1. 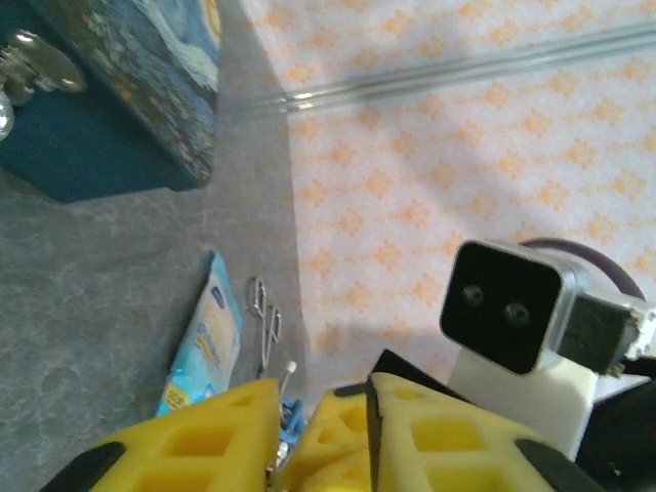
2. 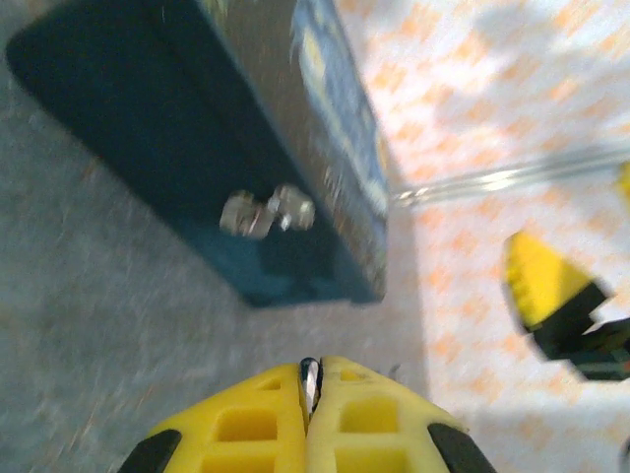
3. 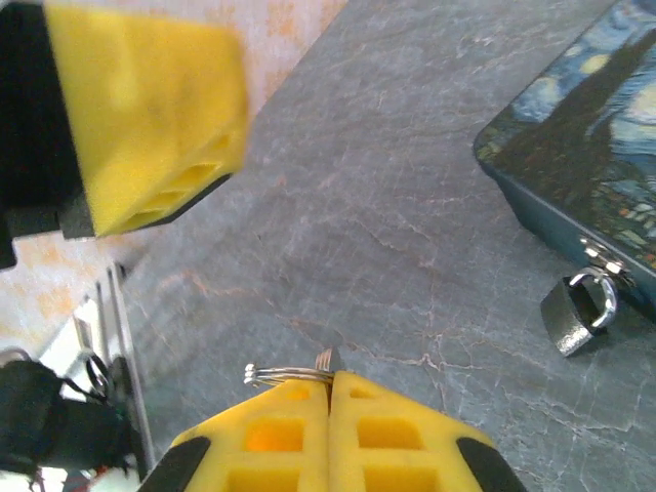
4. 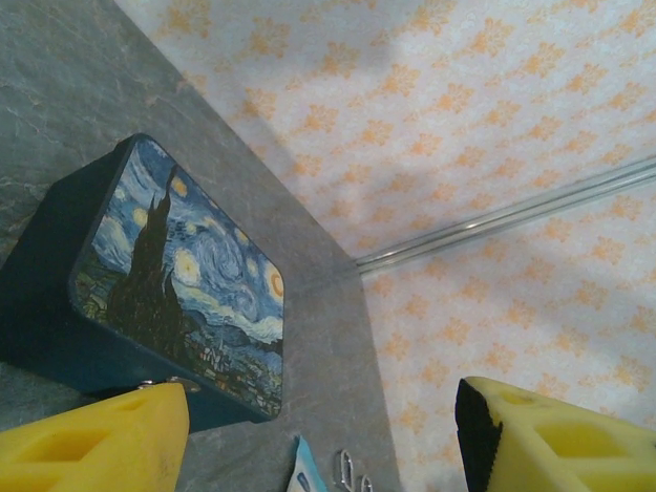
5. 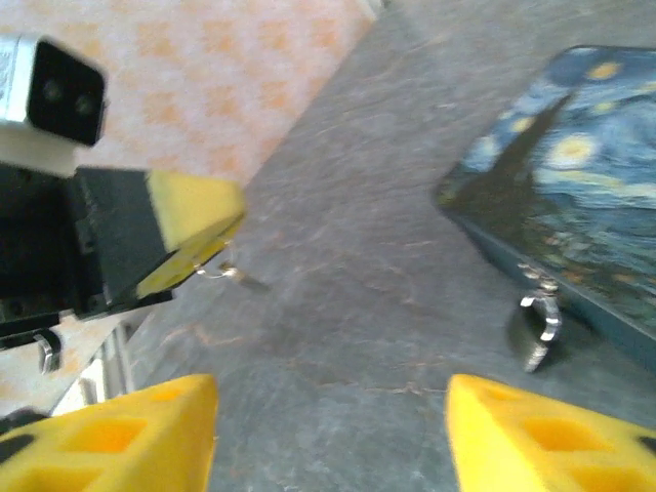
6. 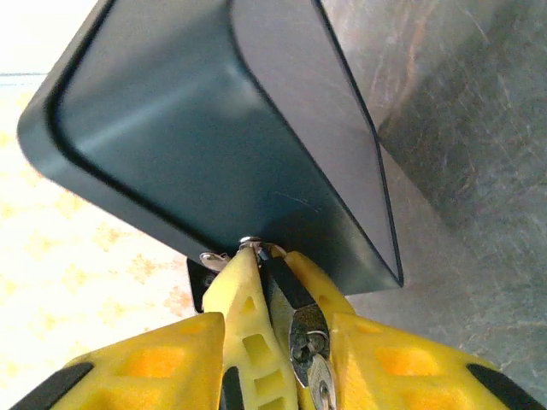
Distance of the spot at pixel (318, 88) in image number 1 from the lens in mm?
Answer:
About 809 mm.
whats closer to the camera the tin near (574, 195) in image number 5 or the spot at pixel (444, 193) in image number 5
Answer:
the tin near (574, 195) in image number 5
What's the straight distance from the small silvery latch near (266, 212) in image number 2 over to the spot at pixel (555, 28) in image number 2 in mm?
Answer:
It comes to 579 mm.
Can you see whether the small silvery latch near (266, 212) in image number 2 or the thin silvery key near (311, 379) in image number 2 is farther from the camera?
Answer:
I think the small silvery latch.
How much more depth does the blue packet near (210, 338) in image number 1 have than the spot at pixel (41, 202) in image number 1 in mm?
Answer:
The blue packet near (210, 338) in image number 1 is 121 mm farther back.
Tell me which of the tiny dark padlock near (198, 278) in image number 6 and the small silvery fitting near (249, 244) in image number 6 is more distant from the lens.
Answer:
The more distant is the tiny dark padlock.
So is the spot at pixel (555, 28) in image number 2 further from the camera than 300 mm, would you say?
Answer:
Yes.
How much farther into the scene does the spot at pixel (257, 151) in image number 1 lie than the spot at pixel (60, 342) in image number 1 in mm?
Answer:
About 352 mm.
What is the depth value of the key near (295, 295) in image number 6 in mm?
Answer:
The camera is 97 mm from the key near (295, 295) in image number 6.
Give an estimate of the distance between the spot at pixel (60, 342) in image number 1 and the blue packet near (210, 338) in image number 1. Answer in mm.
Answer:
Looks like 128 mm.
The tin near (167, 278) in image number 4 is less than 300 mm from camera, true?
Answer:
Yes.
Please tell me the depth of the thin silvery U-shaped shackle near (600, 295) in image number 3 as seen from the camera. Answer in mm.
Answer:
The depth is 181 mm.
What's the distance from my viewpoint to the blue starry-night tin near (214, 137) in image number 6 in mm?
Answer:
That's 85 mm.
